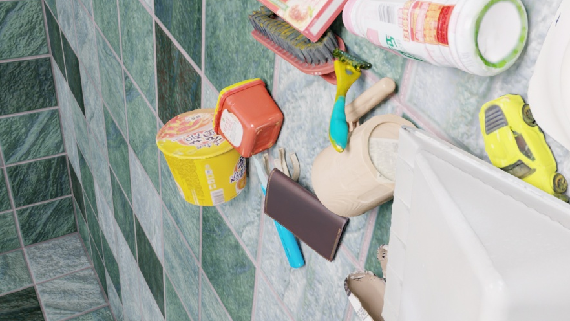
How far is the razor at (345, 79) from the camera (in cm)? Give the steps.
Edges: (360, 59), (333, 147)
Physical span across the line of sight ≈ 9.2 cm
Span in the image = √((360 − 333)² + (147 − 59)²) = 92 px
Focal length ≈ 590 px
Depth = focal length × physical span / span in the image = 590 × 9.2 / 92 = 59.0 cm
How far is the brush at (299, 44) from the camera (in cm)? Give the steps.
Edges: (252, 12), (345, 49)
Physical span across the line of sight ≈ 11.7 cm
Span in the image = √((345 − 252)² + (49 − 12)²) = 100 px
Depth = focal length × physical span / span in the image = 590 × 11.7 / 100 = 69.0 cm
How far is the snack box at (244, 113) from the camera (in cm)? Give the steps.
Edges: (248, 79), (248, 157)
Physical span across the line of sight ≈ 11.1 cm
Span in the image = 157 − 79 = 78 px
Depth = focal length × physical span / span in the image = 590 × 11.1 / 78 = 84.0 cm
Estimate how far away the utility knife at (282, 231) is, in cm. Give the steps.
Edges: (258, 155), (298, 267)
Physical span across the line of sight ≈ 17.1 cm
Span in the image = √((298 − 258)² + (267 − 155)²) = 119 px
Depth = focal length × physical span / span in the image = 590 × 17.1 / 119 = 84.8 cm
